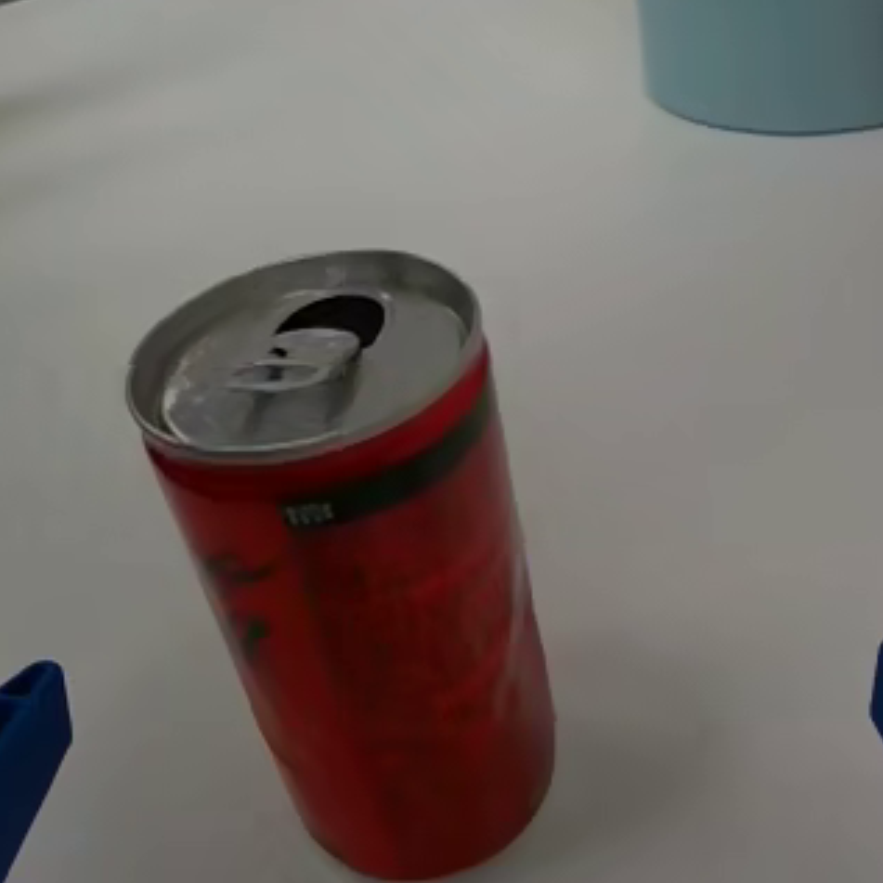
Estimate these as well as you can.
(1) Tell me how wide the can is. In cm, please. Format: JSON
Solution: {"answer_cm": 4.8}
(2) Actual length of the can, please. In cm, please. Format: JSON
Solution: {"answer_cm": 11.3}
